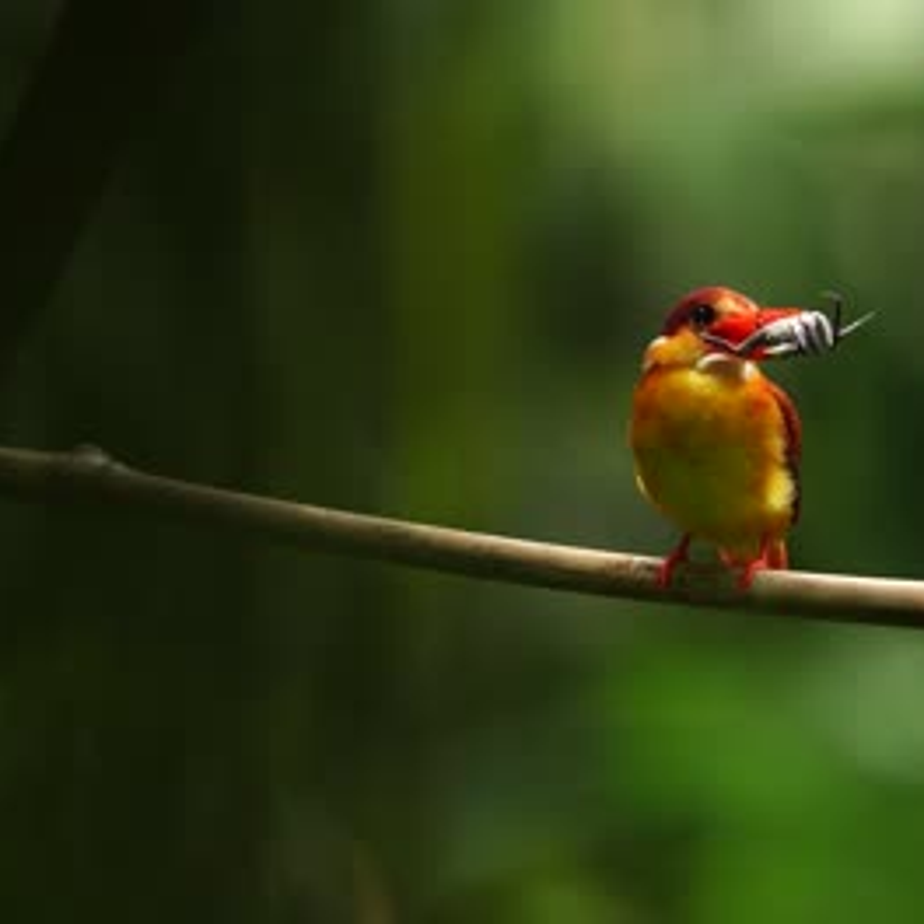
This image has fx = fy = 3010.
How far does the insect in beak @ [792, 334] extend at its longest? 3.0 centimeters
